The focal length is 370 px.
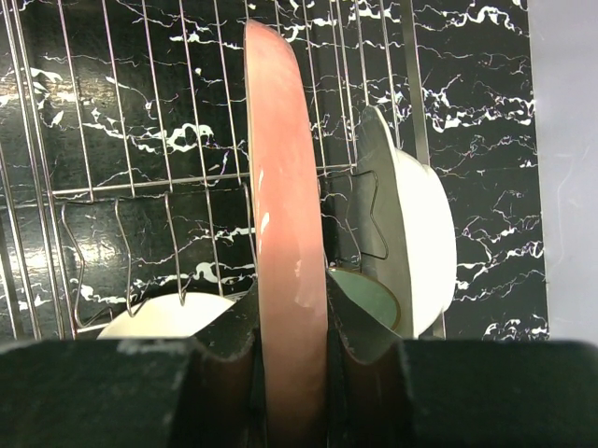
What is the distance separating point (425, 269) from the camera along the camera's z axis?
220mm

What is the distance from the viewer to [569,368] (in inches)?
1.28

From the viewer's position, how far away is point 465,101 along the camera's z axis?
0.494 m

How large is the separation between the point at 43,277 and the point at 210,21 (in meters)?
0.272

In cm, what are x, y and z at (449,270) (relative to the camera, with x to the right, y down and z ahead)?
(9.7, 2.8, 24.0)

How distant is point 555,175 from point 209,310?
0.537 meters

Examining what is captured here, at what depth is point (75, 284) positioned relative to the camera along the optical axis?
302mm

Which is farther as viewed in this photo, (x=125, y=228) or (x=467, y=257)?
(x=467, y=257)

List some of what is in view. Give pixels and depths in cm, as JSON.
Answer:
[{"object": "pink-and-peach plate", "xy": [281, 187], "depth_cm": 8.4}, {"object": "dish rack", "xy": [122, 187], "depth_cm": 31.6}, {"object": "white dish", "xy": [425, 243], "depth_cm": 22.3}]

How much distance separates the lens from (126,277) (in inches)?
12.55

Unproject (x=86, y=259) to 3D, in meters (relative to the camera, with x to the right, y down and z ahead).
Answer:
(-0.182, 0.026, 0.305)

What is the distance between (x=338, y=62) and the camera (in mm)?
407

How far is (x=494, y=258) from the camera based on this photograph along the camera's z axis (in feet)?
1.719

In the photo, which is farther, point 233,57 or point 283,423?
point 233,57

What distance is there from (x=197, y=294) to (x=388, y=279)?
0.564 ft

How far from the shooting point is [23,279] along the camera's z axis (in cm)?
28.7

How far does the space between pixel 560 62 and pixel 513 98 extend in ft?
0.251
